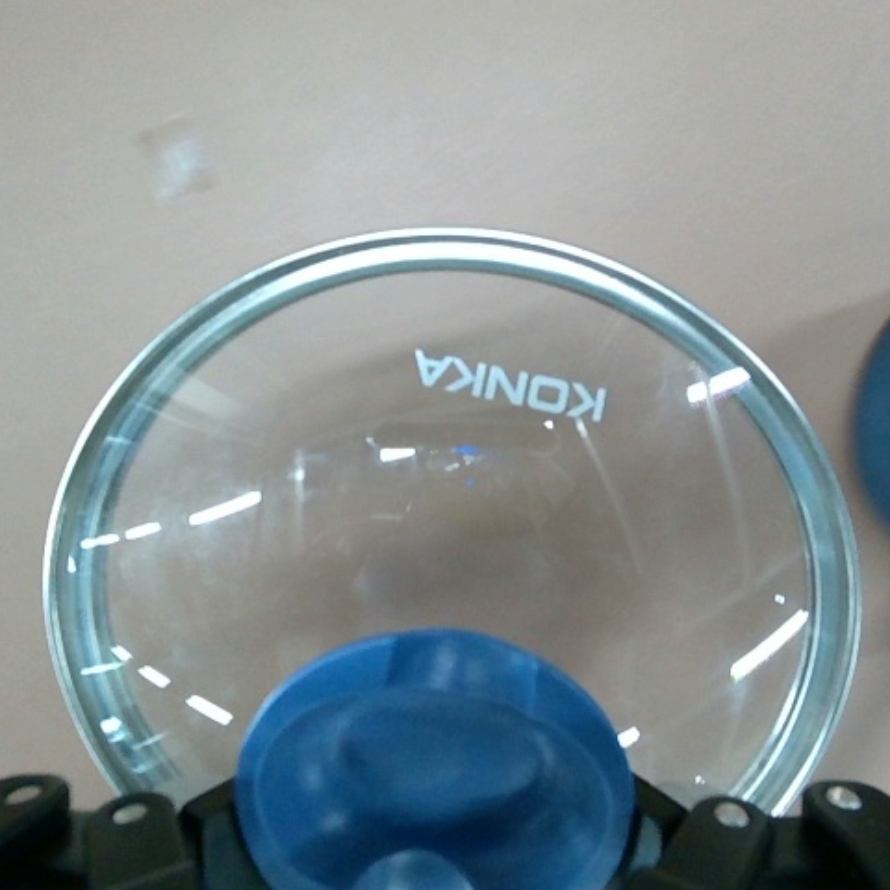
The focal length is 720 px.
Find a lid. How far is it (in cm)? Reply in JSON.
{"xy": [479, 431], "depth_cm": 27.0}
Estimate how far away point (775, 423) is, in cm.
18.7
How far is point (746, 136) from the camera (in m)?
0.304
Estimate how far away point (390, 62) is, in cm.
28.6
